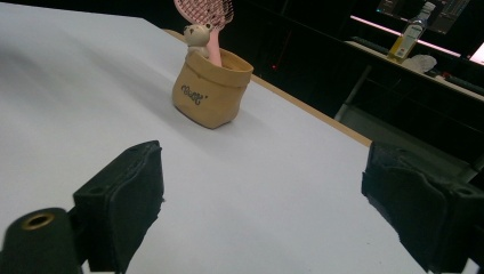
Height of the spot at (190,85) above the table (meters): 0.04
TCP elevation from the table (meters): 0.10
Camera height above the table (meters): 0.16
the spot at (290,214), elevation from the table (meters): 0.00
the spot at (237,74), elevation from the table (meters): 0.07
